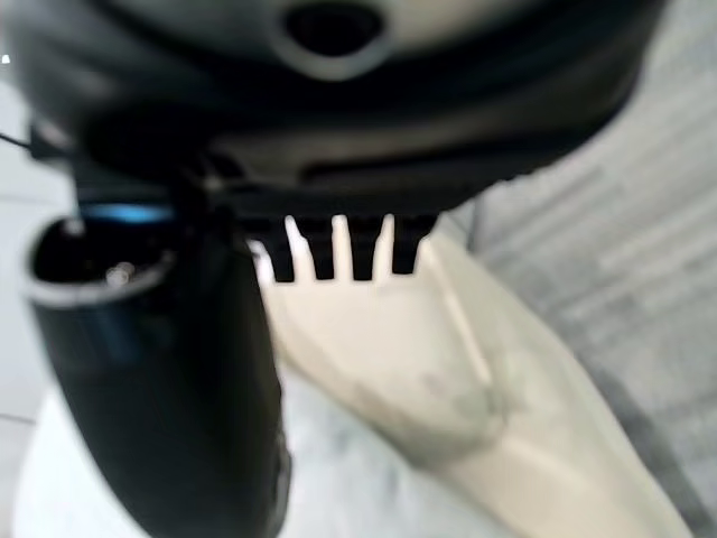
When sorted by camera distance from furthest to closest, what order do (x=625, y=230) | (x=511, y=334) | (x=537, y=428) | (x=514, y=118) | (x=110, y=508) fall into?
1. (x=625, y=230)
2. (x=511, y=334)
3. (x=537, y=428)
4. (x=110, y=508)
5. (x=514, y=118)

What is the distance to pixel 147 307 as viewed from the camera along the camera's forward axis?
0.060 metres

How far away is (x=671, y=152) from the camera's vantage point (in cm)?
60.3

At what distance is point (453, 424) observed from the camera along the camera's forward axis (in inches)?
9.71

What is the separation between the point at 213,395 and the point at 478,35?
0.080m

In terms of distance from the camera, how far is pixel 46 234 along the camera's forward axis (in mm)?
63

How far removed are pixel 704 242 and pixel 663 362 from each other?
201mm

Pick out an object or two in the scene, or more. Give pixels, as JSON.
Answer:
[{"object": "cream armrest", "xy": [448, 371]}]

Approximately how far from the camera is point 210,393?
7.4 cm

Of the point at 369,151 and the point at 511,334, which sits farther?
the point at 511,334

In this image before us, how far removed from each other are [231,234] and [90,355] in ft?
0.113

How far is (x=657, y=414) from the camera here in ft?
1.579

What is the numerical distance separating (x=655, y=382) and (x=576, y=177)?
0.434 m

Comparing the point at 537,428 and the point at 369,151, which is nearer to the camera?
the point at 369,151

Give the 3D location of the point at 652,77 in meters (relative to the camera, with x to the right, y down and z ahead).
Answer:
(0.603, -0.412, 0.680)

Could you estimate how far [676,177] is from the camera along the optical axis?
58.2cm

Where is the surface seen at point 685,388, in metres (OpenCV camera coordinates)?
(0.462, 0.153, 0.471)

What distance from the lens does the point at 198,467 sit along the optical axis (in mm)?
80
